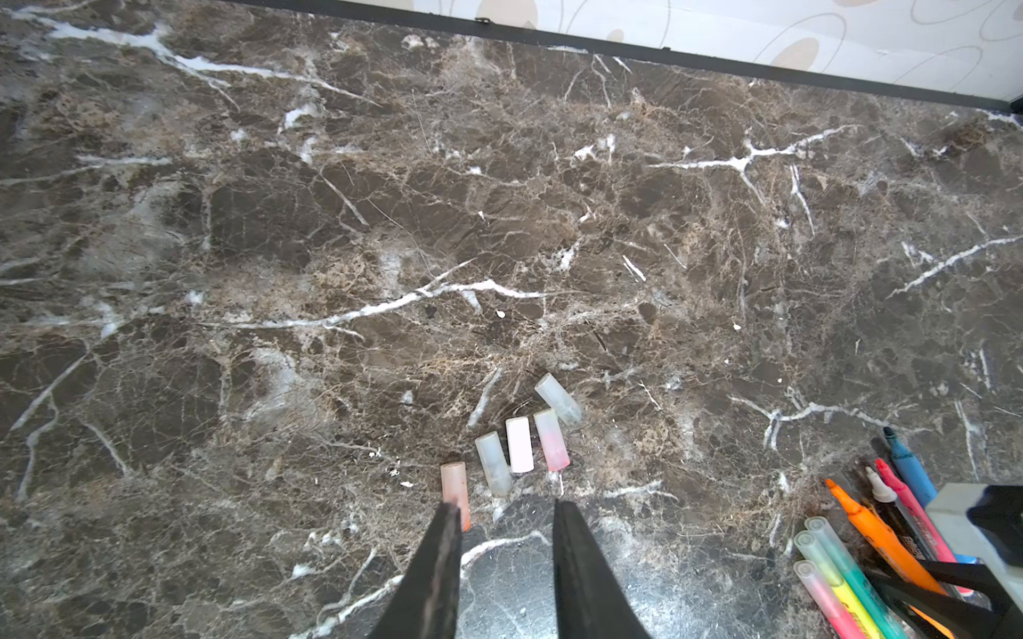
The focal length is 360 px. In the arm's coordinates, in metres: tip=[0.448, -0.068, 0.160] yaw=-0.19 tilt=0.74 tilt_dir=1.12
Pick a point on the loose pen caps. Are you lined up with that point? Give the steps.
Loose pen caps: pixel (520, 446)
Spot straight below the gripper: (456, 457)
Error right in the image ~ 0.040 m
Error up in the image ~ 0.007 m
Image right, in the arm's axes = (cos(yaw), sin(yaw)) = (cos(-0.19), sin(-0.19)) = (0.982, -0.189)
Image up, in the arm's axes = (-sin(yaw), cos(yaw)) = (0.189, 0.982)
Move = error right * image right + error up * image up = 0.040 * (0.982, -0.189) + 0.007 * (0.189, 0.982) = (0.041, -0.001) m
Target = tip + move = (0.448, -0.068) + (0.041, -0.001) = (0.489, -0.069) m
Length of the move = sqrt(0.041**2 + (-0.001)**2) = 0.041 m
Lined up (within 0.02 m)? 0.041 >= 0.02, so no
